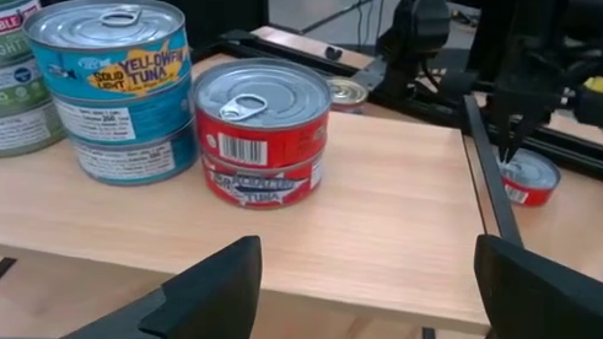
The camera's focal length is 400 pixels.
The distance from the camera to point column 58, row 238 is 23 centimeters.
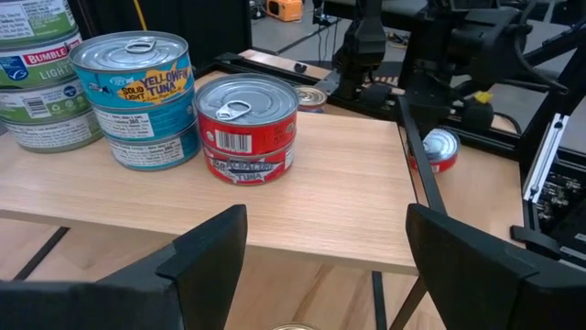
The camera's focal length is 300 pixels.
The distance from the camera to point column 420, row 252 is 9 centimeters.
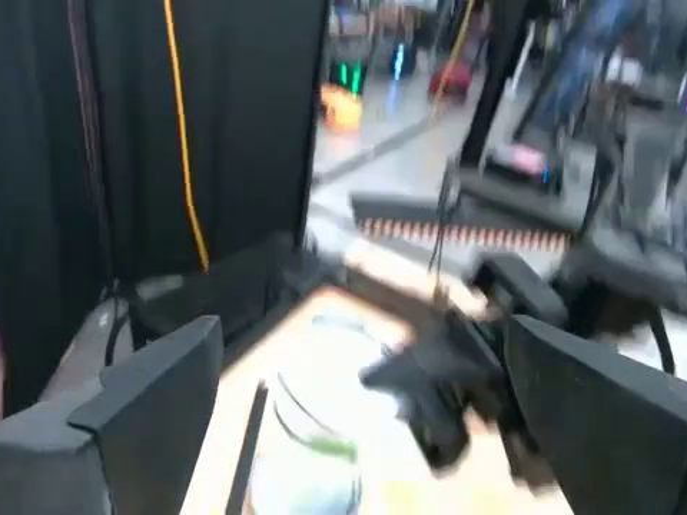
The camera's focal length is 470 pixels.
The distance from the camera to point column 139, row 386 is 7 centimeters.
